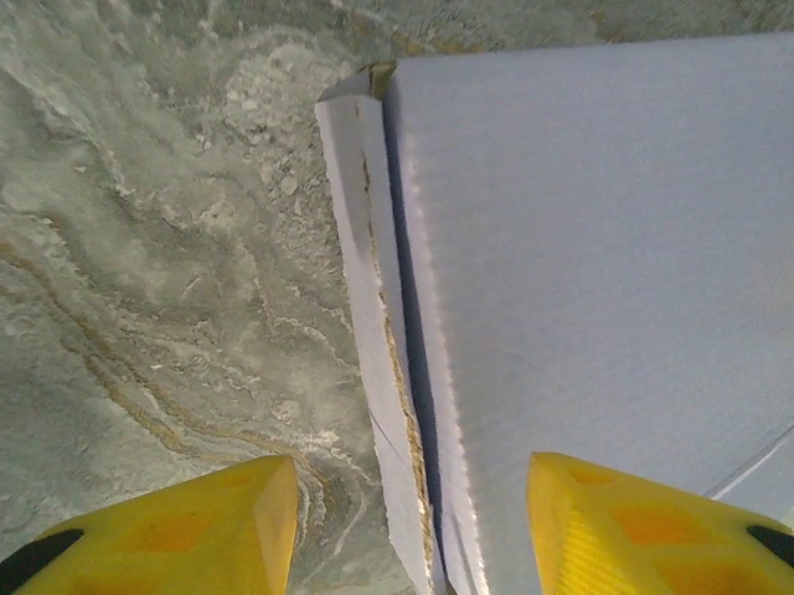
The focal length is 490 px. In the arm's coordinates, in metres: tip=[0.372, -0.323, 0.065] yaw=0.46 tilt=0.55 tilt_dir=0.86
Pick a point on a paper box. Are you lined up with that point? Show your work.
Paper box: pixel (566, 220)
Spot straight below the gripper: (326, 392)
Offset right in the image ≈ 0.048 m
Offset up in the image ≈ 0.047 m
Image right, in the arm's axes = (cos(yaw), sin(yaw)) = (cos(0.46), sin(0.46)) = (0.896, 0.444)
Image up, in the arm's axes = (-sin(yaw), cos(yaw)) = (-0.444, 0.896)
Move = offset right * image right + offset up * image up = 0.048 * (0.896, 0.444) + 0.047 * (-0.444, 0.896) = (0.022, 0.063) m
New position = tip + move = (0.372, -0.323) + (0.022, 0.063) = (0.394, -0.260) m
Distance to move = sqrt(0.022^2 + 0.063^2) = 0.067 m
Lined up (within 0.02 m)? 0.067 >= 0.02, so no
